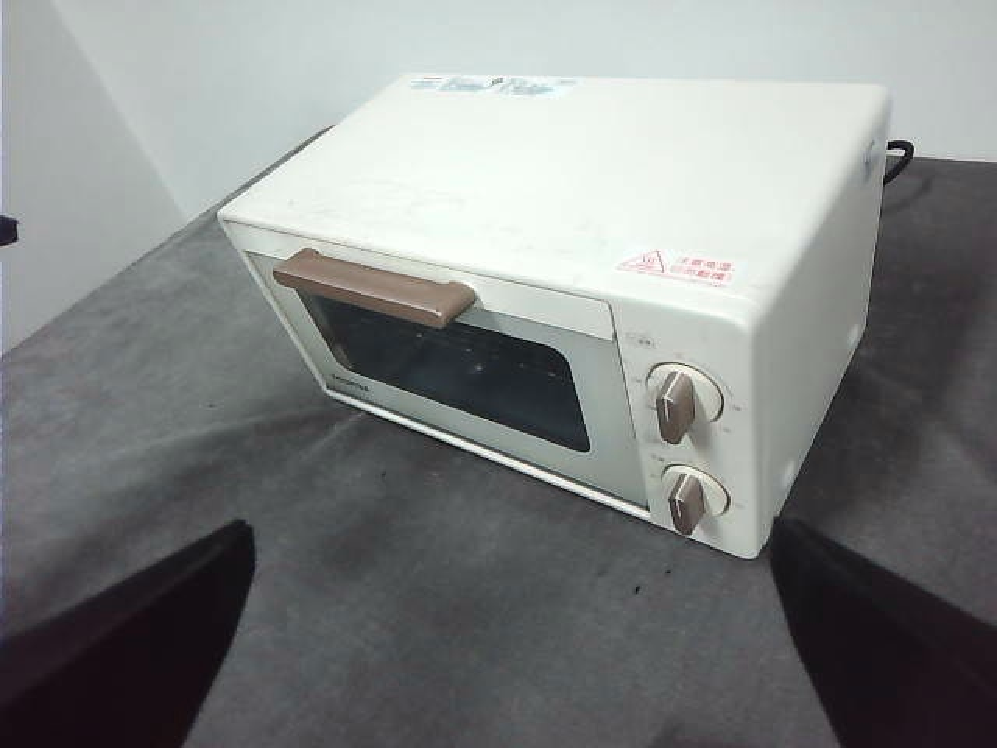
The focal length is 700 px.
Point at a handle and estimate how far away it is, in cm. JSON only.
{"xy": [402, 296], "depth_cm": 36.6}
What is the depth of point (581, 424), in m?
0.398
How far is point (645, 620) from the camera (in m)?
0.410
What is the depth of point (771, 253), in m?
0.301
